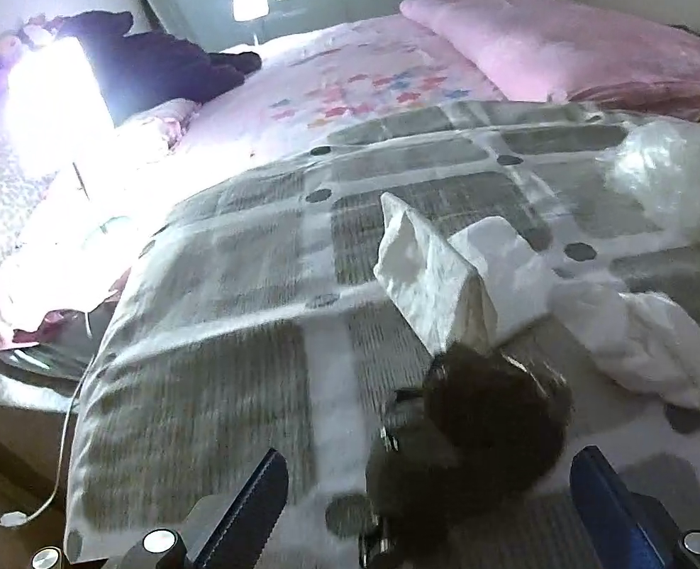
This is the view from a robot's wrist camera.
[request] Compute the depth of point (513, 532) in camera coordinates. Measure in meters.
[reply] 0.111 meters
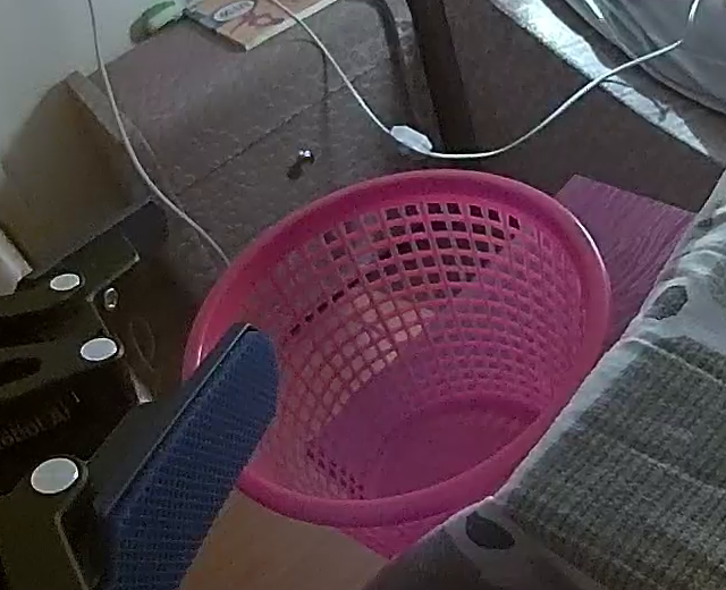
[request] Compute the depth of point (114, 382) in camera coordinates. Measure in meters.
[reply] 0.122 meters
